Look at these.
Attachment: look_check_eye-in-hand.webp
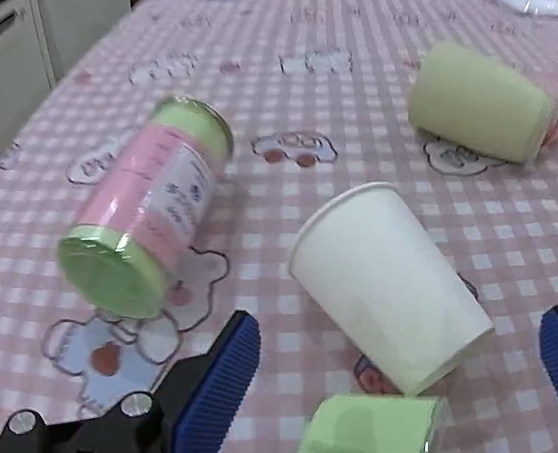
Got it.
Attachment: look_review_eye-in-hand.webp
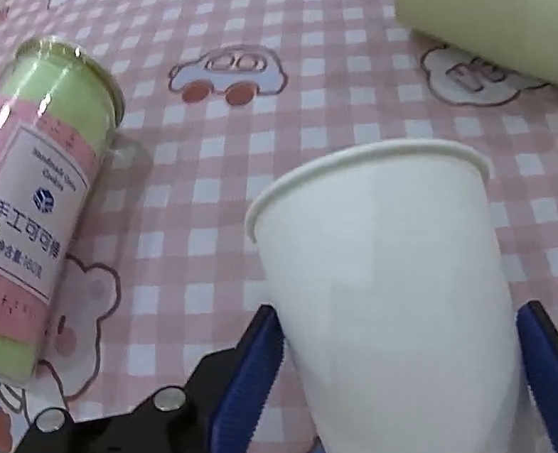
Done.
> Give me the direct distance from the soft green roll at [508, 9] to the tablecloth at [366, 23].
My estimate is 0.092 metres.
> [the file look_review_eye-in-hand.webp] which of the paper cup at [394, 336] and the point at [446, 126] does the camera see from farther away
The more distant is the point at [446, 126].
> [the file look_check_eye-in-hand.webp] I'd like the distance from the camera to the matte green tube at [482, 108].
0.281 metres from the camera.
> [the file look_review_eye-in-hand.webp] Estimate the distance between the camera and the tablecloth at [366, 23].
Around 0.227 metres.
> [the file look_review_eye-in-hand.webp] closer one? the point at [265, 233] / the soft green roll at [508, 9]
Looks like the point at [265, 233].
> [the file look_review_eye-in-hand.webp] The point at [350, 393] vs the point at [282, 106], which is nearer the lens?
The point at [350, 393] is in front.
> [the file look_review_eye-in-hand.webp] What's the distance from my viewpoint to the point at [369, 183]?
The camera is 0.093 metres from the point at [369, 183].
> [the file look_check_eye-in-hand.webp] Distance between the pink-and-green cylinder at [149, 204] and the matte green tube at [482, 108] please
Roughly 0.231 metres.
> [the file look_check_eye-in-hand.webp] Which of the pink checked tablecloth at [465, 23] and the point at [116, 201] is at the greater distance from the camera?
The pink checked tablecloth at [465, 23], it's more distant.
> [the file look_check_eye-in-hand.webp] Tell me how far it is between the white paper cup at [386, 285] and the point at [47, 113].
The distance is about 0.397 metres.
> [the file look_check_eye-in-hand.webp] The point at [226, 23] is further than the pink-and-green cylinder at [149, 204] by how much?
Looks like 0.327 metres.
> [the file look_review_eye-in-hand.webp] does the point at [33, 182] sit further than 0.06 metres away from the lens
yes
